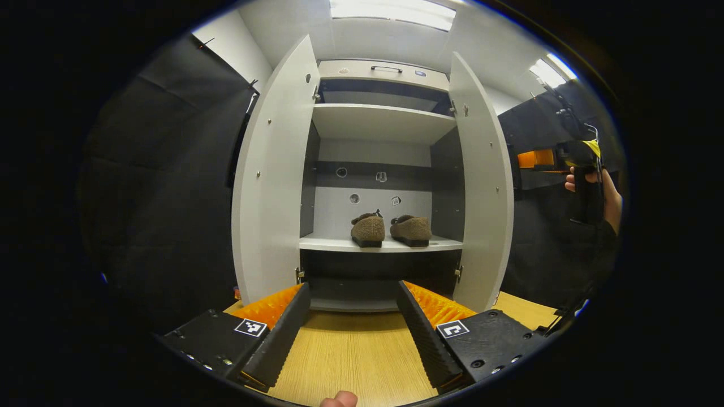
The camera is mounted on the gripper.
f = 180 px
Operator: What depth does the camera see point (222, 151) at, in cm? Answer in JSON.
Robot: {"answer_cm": 72.5}
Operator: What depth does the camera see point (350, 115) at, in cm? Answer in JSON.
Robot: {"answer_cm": 54.7}
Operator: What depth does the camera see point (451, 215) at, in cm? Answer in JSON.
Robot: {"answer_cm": 56.8}
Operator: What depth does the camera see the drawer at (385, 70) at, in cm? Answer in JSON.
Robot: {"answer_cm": 51.5}
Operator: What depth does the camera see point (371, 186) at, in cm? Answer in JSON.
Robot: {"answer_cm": 73.7}
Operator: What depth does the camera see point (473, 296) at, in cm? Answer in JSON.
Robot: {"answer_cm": 35.5}
